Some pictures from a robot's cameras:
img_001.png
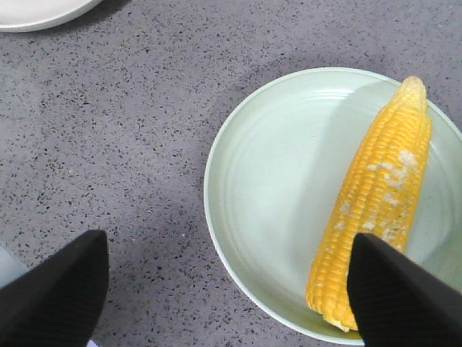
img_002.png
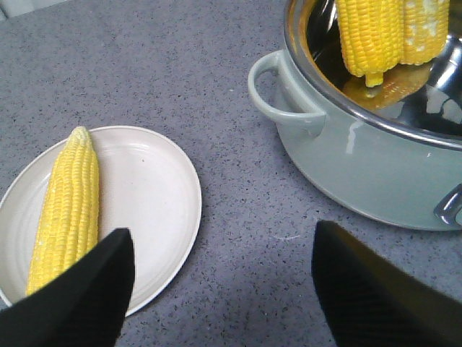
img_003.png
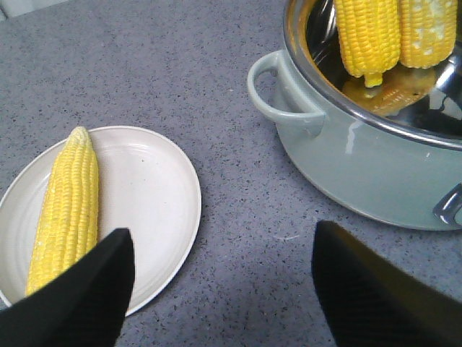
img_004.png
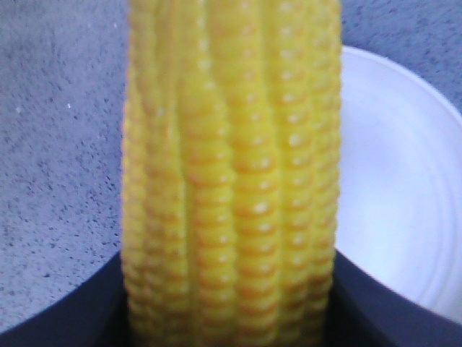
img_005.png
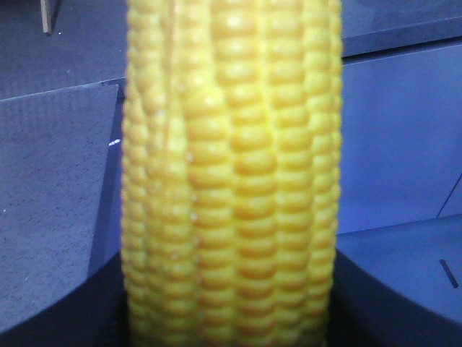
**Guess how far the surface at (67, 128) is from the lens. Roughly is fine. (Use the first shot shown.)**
Approx. 0.31 m.

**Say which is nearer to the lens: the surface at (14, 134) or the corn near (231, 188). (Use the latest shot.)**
The corn near (231, 188).

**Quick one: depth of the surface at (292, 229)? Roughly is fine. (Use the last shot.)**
Approx. 0.08 m.

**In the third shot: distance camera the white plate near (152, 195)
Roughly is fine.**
Approx. 0.33 m.

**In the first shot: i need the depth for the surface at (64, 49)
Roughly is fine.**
Approx. 0.34 m.

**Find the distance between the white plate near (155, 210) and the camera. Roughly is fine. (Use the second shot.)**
Approx. 0.33 m.

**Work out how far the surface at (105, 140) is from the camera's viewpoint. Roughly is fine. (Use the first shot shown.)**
Approx. 0.31 m.

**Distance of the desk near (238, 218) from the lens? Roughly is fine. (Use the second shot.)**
Approx. 0.32 m.

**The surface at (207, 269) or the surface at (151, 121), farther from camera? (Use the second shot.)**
The surface at (151, 121).

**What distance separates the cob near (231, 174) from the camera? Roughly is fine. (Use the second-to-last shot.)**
Approx. 0.07 m.

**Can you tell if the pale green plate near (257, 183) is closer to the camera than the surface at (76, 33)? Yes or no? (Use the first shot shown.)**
Yes.

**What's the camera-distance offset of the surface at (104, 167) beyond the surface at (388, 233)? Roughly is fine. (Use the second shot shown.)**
Approx. 0.06 m.

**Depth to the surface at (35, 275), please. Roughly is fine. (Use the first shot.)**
Approx. 0.09 m.

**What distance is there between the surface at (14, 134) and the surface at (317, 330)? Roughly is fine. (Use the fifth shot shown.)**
Approx. 0.59 m.

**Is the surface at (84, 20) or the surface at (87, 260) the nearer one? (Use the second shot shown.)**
The surface at (87, 260).

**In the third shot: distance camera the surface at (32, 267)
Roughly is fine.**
Approx. 0.26 m.

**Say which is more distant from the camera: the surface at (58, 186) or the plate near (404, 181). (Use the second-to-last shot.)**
The surface at (58, 186).

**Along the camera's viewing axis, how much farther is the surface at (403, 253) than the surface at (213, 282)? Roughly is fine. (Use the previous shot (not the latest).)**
Approx. 0.12 m.

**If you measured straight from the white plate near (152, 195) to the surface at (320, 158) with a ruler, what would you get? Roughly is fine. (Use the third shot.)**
Approx. 0.16 m.

